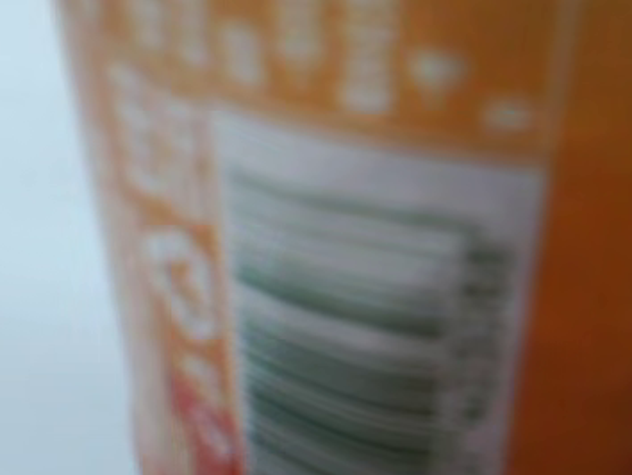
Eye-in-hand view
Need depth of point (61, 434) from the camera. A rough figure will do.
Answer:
0.24 metres
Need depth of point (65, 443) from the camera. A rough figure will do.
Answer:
0.24 metres
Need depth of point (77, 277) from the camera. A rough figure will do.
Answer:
0.30 metres
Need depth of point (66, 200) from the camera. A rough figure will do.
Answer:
0.34 metres
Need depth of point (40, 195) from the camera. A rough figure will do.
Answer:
0.34 metres
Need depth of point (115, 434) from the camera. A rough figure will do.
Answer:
0.24 metres
